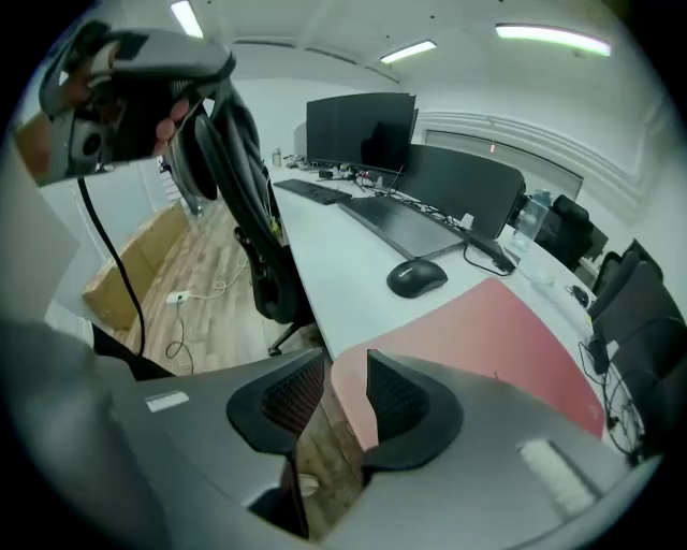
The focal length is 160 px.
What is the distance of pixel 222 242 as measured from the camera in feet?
6.42

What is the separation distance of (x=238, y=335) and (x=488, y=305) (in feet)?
4.49

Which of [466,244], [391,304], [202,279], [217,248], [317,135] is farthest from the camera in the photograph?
[217,248]

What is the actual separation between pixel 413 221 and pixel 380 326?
34.6cm

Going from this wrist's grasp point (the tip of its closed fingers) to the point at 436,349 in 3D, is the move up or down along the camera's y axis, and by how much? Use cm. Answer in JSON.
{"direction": "down", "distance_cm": 4.5}

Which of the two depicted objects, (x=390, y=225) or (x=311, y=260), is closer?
(x=311, y=260)

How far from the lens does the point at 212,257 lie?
1693 millimetres

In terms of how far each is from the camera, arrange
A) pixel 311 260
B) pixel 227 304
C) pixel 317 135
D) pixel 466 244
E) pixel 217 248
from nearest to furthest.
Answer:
pixel 311 260 < pixel 466 244 < pixel 317 135 < pixel 227 304 < pixel 217 248

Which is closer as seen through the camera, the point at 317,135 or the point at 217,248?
the point at 317,135

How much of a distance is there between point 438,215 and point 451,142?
4.11m

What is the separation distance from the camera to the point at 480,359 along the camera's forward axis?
6.36 inches

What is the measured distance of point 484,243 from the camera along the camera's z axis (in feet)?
1.25

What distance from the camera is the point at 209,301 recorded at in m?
1.21

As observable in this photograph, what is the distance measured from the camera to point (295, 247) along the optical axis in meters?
0.32

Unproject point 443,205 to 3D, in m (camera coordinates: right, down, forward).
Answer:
(0.387, -0.260, 0.550)

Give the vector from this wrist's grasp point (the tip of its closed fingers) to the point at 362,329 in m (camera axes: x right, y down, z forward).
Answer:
(0.028, 0.019, 0.087)

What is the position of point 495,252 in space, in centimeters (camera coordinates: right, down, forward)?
(42.1, -5.3, 35.4)

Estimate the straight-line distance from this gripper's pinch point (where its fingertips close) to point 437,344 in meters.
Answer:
0.15

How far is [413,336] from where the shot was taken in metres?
0.19

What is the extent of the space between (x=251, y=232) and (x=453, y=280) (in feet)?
1.44

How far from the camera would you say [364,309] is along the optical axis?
217 mm

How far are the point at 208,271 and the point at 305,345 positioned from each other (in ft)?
4.77

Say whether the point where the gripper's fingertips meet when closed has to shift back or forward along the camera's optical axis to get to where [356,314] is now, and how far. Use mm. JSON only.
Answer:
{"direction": "forward", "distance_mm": 104}

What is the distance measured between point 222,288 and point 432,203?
177.2cm

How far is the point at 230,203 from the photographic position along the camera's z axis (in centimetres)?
28.4

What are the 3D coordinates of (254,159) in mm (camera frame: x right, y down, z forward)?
(-261, -325, 374)

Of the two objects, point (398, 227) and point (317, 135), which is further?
point (317, 135)
